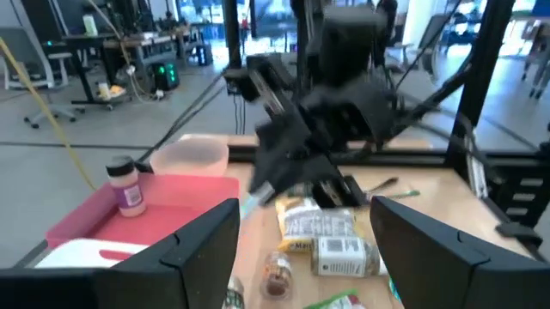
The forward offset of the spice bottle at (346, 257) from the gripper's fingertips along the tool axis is 218mm.
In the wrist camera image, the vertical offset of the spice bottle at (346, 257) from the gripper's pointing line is 206mm down.
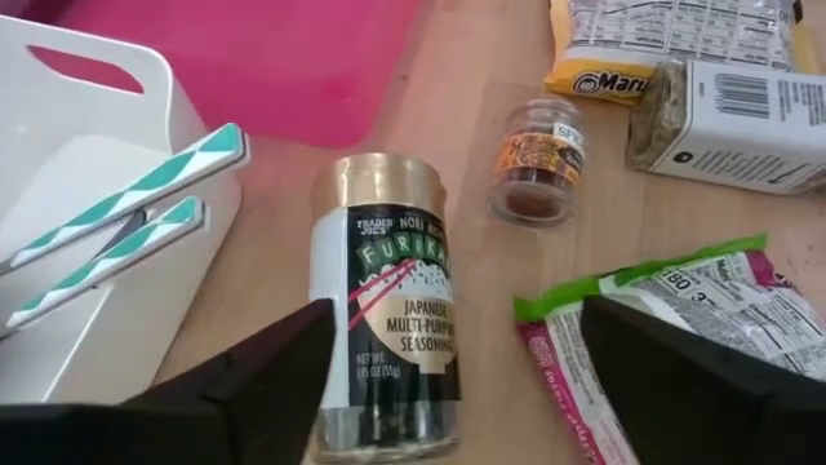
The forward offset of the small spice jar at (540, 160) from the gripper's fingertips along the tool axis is 86mm.
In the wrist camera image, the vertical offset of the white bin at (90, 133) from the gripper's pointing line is 29mm up.
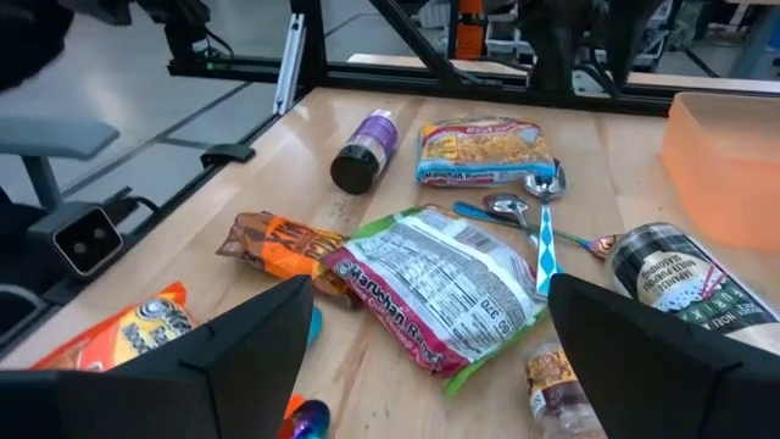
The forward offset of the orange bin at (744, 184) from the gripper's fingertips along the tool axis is 193mm.
